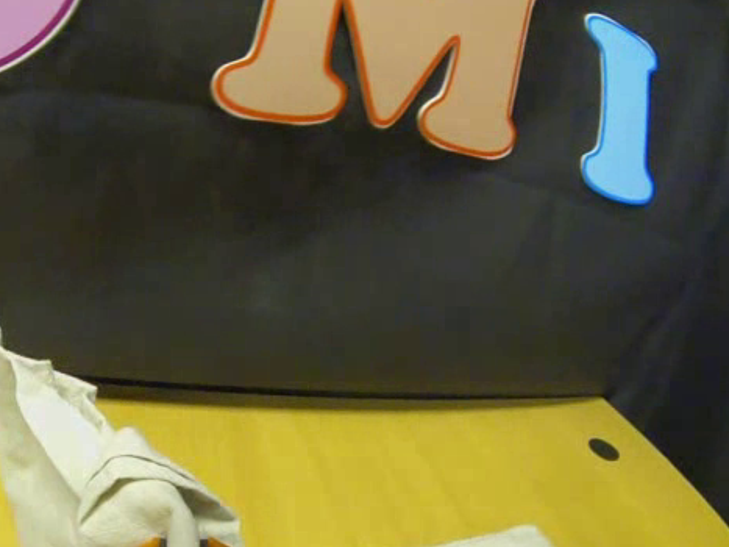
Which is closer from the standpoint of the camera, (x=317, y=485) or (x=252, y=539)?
(x=252, y=539)

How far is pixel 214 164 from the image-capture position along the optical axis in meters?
0.39

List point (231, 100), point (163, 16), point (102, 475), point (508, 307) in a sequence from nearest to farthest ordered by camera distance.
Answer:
1. point (102, 475)
2. point (163, 16)
3. point (231, 100)
4. point (508, 307)

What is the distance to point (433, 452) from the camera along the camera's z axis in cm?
55.0

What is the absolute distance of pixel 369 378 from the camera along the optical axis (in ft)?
1.88

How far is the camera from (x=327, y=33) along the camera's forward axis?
1.220 feet

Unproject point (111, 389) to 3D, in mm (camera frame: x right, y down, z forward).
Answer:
(-272, 144, 479)

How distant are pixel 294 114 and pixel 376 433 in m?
0.40

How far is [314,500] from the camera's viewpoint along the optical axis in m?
0.42

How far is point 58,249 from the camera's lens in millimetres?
364

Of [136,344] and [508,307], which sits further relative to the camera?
[508,307]

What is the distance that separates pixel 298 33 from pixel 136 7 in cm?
12.8

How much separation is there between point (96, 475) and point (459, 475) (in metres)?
0.48

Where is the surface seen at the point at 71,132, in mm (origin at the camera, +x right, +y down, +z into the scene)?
(-213, -132, 322)

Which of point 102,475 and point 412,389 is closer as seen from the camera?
point 102,475

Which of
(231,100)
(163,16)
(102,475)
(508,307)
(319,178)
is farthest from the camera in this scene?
(508,307)

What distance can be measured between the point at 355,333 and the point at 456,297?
0.417 ft

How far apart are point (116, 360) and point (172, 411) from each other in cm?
9.1

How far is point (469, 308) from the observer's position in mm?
580

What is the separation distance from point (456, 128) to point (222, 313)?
0.31m

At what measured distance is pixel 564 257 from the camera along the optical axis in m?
0.61

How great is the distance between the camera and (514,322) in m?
0.62

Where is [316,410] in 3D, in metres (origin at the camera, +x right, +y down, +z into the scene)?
(-0.052, 0.180, 0.564)
